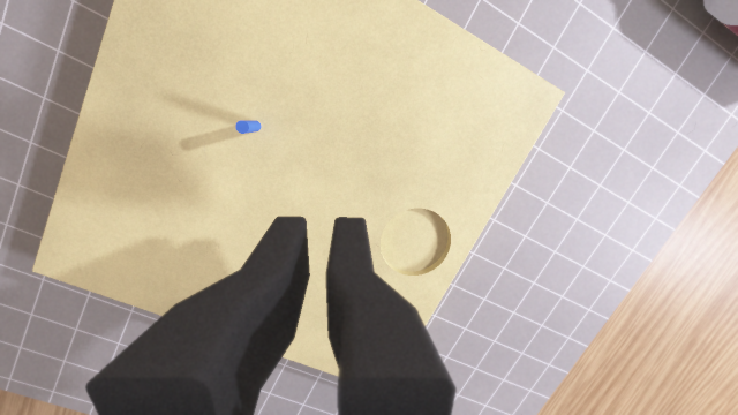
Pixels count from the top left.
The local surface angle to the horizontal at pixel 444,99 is 0 degrees.
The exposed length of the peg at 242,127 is 1.9 cm.
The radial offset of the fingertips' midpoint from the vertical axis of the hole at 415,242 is 4.3 cm.
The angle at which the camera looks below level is 74 degrees.
